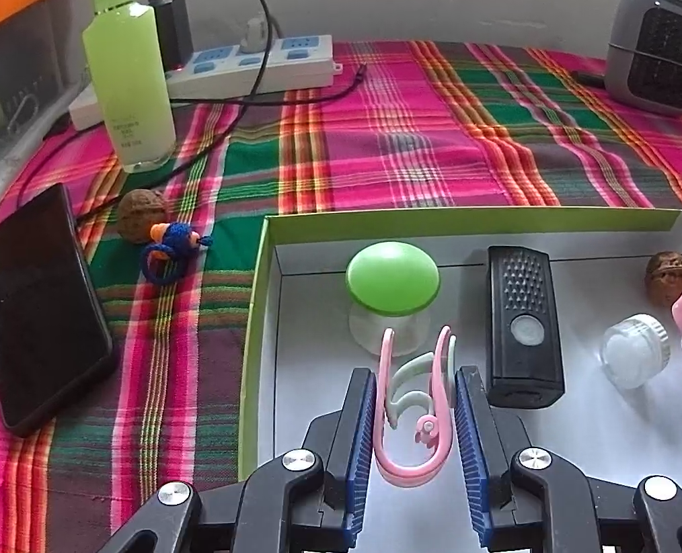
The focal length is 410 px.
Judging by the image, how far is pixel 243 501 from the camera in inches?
2.76

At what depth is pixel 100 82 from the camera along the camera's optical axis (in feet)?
0.681

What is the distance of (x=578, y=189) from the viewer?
22.5 cm

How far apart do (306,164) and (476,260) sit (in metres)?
0.121

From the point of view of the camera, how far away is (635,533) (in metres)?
0.052

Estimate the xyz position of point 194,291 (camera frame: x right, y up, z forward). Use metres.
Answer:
(-0.069, -0.007, 0.186)

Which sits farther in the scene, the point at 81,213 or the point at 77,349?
the point at 81,213

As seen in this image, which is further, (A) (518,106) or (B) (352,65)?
(B) (352,65)

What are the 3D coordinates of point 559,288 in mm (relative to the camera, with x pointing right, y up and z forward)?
(101, -6, 173)

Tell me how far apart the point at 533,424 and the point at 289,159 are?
0.199 meters

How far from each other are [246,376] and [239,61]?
11.71 inches

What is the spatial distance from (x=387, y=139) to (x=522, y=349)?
0.172 meters

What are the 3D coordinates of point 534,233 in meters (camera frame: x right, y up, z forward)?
(0.085, 0.019, 0.169)

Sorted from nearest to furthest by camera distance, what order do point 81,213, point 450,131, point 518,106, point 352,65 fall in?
point 81,213
point 450,131
point 518,106
point 352,65

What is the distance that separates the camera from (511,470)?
71mm

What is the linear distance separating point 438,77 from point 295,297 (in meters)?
0.265

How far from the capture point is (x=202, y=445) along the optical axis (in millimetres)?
141

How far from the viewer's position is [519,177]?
232 millimetres

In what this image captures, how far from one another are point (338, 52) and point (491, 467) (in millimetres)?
411

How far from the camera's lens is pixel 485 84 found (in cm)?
32.9

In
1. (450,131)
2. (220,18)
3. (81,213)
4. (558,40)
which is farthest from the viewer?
(558,40)

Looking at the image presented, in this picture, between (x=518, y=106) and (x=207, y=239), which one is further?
(x=518, y=106)

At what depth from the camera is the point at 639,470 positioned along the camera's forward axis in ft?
0.378
